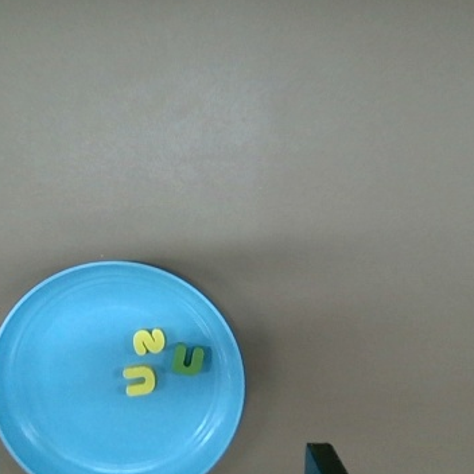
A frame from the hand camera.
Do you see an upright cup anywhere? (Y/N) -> N
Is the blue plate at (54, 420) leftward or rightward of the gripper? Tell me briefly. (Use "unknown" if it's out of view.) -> The blue plate at (54, 420) is positioned to the gripper's left.
